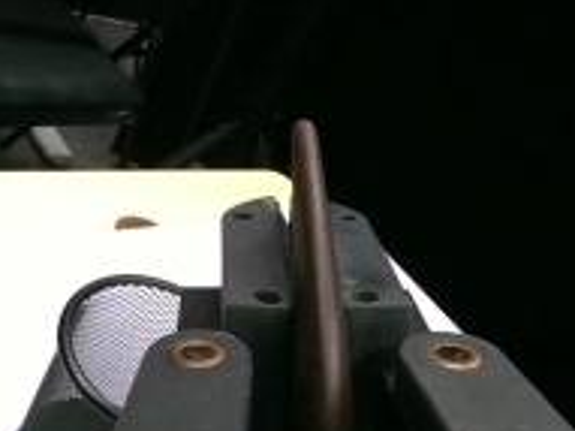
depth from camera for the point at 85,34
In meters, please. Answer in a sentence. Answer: Relative to the camera, the point at 85,34 sits at a depth of 1.261 m.
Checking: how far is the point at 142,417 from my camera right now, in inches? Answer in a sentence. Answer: The point at 142,417 is at a depth of 2.5 in.
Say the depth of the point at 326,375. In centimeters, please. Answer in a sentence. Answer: The camera sees the point at 326,375 at a depth of 7.8 cm.
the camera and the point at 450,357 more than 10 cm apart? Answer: No
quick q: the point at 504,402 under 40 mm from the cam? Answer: No
